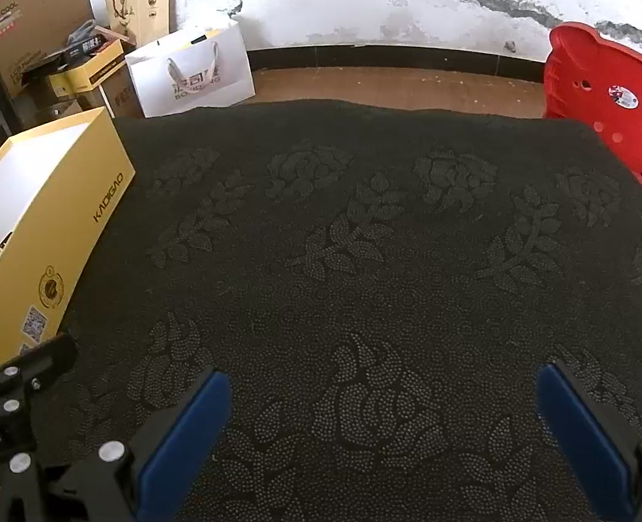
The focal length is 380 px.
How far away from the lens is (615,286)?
0.899 feet

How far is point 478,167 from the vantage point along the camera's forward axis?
1.272 feet

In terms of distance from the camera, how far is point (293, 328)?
299 millimetres

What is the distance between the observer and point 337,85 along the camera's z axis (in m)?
1.427

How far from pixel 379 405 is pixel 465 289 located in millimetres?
121

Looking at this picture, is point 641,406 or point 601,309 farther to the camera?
point 601,309

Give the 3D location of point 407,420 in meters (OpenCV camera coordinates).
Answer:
(0.057, 0.112, 0.242)

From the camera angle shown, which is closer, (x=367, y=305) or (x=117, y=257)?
(x=367, y=305)

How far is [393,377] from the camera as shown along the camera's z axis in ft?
0.864

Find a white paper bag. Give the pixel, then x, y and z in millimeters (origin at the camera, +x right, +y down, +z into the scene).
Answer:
(190, 73), at (-496, -665, 1196)

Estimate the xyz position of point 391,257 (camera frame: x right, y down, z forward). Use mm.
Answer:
(61, -3, 327)

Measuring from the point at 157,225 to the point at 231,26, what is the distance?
1114mm

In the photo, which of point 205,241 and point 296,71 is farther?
point 296,71

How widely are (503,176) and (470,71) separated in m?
1.339

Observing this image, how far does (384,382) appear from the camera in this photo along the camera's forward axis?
0.861ft

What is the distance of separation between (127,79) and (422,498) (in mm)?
1722

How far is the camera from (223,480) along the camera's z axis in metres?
0.231

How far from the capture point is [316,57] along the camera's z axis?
1512 millimetres

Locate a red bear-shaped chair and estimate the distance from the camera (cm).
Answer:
(625, 107), 45.9 cm
